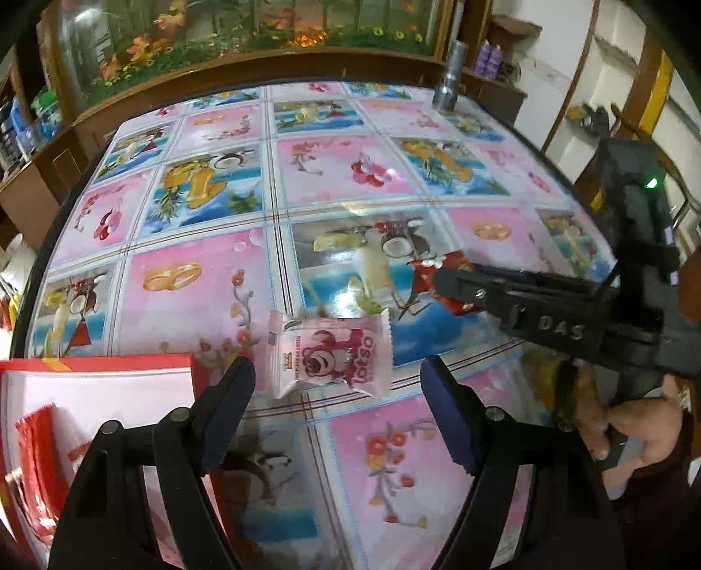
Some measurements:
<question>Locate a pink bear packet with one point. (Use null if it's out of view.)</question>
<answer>x=333, y=355</answer>
